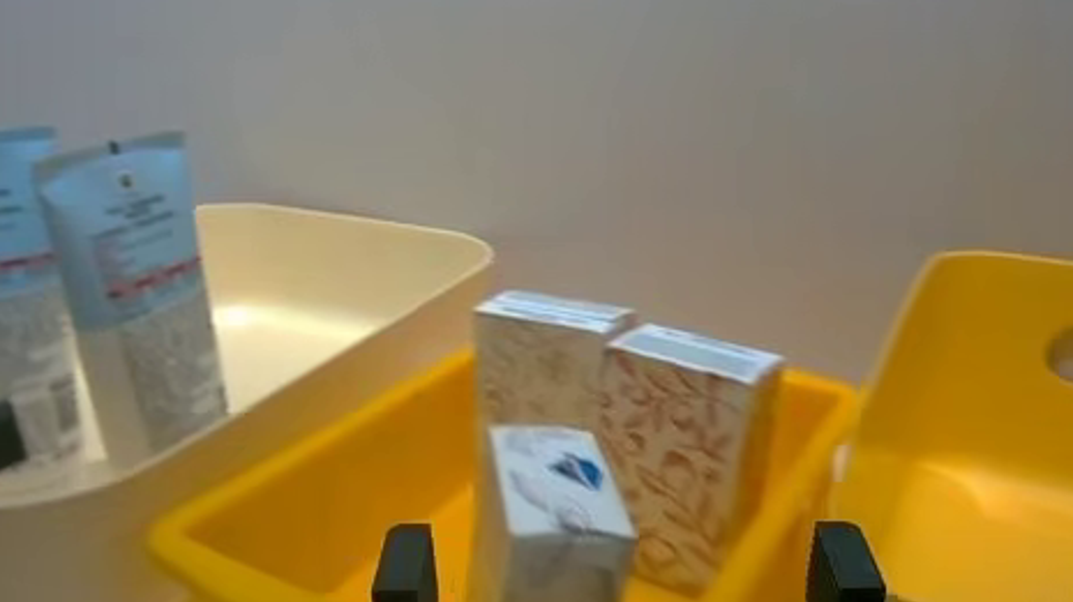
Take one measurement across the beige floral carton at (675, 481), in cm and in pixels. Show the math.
Actual size ≈ 10.5 cm
Edges: (661, 584), (696, 336)
Size in the image = √((696 - 661)² + (584 - 336)²) = 250 px
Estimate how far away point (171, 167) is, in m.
0.365
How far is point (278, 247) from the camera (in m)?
0.637
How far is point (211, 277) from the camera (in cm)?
64.2
